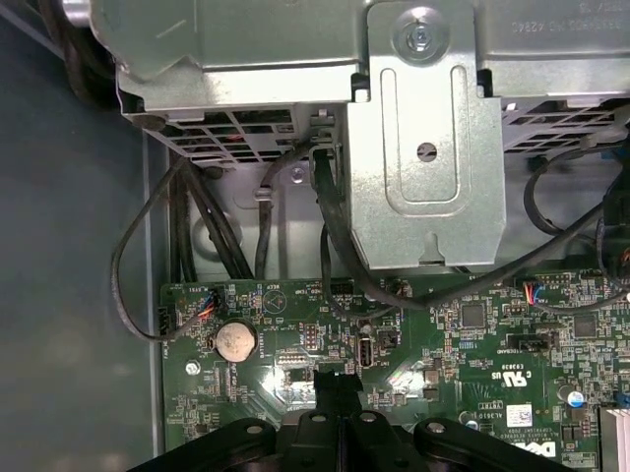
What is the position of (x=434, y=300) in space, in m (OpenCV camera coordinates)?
(0.060, 0.030, 0.195)

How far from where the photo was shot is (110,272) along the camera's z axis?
166 millimetres

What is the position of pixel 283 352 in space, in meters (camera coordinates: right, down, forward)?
(-0.016, 0.059, 0.206)

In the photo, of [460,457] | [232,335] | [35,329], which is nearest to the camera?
[460,457]

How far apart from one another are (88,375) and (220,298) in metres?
0.065

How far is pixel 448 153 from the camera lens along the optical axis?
0.123 meters

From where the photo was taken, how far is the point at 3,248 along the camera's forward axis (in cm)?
11.1

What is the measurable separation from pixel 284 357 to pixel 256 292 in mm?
38

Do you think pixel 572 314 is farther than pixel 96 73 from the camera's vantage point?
Yes

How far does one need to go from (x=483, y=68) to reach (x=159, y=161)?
0.162 m

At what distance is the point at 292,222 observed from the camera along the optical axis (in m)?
0.222

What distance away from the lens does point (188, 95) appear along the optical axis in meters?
0.126

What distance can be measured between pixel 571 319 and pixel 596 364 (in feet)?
0.089

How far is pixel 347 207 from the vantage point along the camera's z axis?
13.0cm

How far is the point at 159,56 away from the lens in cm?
9.3

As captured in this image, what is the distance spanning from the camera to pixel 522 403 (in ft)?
0.671

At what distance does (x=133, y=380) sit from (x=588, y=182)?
0.263 m

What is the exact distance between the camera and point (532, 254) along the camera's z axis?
19.3cm

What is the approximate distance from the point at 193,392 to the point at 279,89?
0.532 ft

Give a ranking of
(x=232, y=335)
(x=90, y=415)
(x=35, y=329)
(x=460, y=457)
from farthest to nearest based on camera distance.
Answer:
(x=232, y=335), (x=90, y=415), (x=35, y=329), (x=460, y=457)

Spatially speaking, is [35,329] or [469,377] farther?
[469,377]

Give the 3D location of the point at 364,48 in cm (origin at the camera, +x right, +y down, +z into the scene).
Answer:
(1.6, -6.2, 12.5)
